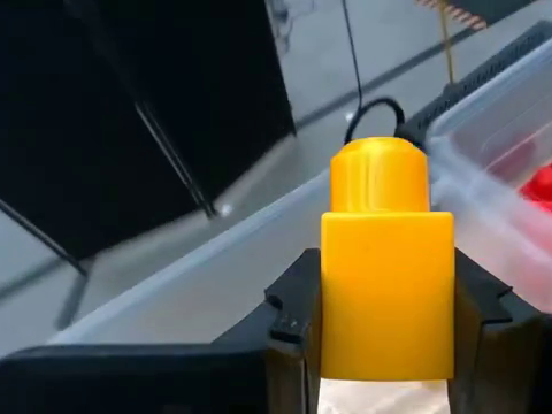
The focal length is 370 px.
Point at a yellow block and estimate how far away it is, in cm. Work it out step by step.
Position in the image: (385, 239)
Endpoints: (387, 138), (387, 380)
Size in pixels = 380 - 138 = 242 px
Real size ≈ 5.7 cm
Depth = focal length · real size / size in pixels = 370 · 5.7 / 242 = 8.7 cm
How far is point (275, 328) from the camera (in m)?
0.06
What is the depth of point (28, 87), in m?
0.92
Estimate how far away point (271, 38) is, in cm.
128.8
